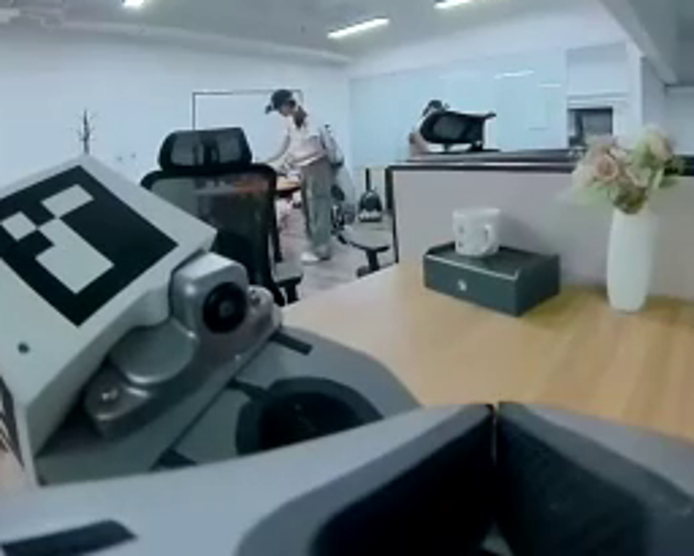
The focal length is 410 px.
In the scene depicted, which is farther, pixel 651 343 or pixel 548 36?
pixel 548 36

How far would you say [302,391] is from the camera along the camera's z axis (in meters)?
0.153

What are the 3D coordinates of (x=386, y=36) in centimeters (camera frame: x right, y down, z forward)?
(41.6, -370.2, 571.0)

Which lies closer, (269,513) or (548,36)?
(269,513)

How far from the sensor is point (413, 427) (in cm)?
9.5

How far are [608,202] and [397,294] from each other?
17.82 inches

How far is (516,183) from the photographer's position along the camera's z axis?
0.771 meters

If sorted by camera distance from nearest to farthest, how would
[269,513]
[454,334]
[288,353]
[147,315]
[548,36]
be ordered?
[269,513] → [147,315] → [288,353] → [454,334] → [548,36]

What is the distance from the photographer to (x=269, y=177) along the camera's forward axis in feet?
5.285

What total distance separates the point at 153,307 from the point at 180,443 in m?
0.042

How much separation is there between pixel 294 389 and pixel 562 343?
1.685ft

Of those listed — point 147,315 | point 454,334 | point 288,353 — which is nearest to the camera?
point 147,315

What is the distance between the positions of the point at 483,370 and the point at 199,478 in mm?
507

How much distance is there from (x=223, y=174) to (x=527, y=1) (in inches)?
186.41

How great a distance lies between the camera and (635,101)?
3.550 meters

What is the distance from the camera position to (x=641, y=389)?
0.401m

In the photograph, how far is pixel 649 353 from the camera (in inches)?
18.15

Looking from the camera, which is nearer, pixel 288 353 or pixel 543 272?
pixel 288 353

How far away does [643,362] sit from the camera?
446 mm

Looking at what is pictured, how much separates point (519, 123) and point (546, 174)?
4647mm

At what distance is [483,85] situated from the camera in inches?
190.12

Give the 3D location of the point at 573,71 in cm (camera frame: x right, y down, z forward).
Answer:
(263.1, -250.2, 398.6)

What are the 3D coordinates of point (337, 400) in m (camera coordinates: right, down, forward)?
(-0.004, 0.044, 0.154)
